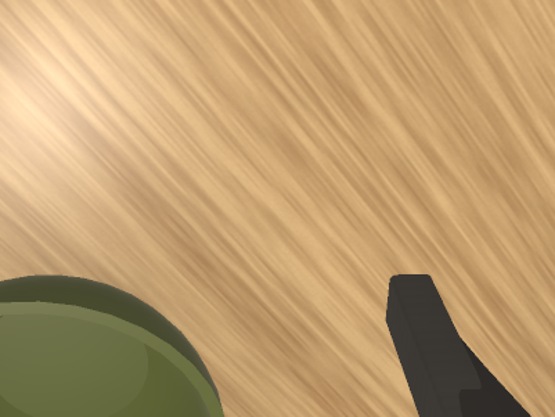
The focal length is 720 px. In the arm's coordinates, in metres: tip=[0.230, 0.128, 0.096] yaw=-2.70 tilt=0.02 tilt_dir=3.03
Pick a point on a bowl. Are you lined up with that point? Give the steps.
Bowl: at (76, 355)
Going straight down, the gripper lands at: (186, 172)
Error right in the picture ≈ -0.030 m
Error up in the picture ≈ -0.050 m
Picture right, in the arm's axes = (cos(yaw), sin(yaw)) = (cos(-2.70), sin(-2.70)) = (-0.904, -0.427)
Picture up, in the arm's axes = (-sin(yaw), cos(yaw)) = (0.427, -0.904)
Move = error right × picture right + error up × picture up = -0.030 × (-0.904, -0.427) + (-0.050) × (0.427, -0.904) = (0.006, 0.058) m
Target = tip + move = (0.230, 0.128) + (0.006, 0.058) = (0.236, 0.186) m
Length of the move = √(0.006² + 0.058²) = 0.058 m
Lined up (within 0.02 m)? 0.058 ≥ 0.02, so no
